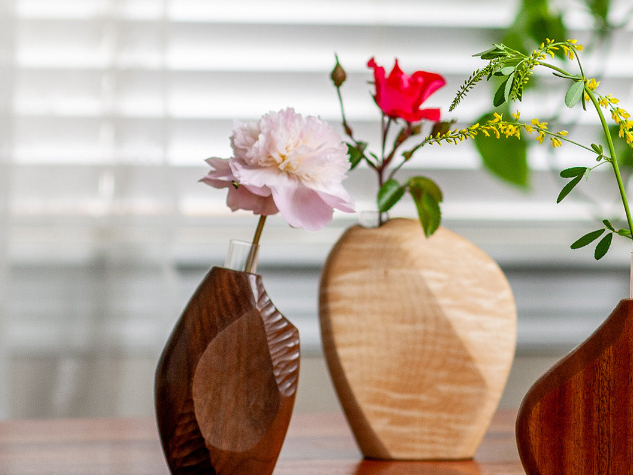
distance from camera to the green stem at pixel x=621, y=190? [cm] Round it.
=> 73 cm
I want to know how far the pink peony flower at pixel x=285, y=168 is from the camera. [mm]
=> 815 mm
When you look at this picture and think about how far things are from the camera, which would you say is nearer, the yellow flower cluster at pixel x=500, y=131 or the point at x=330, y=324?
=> the yellow flower cluster at pixel x=500, y=131
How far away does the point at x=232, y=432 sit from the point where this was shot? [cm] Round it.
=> 81 cm
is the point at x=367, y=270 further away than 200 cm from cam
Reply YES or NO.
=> NO
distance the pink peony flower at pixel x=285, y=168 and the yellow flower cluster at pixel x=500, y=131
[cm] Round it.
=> 14 cm
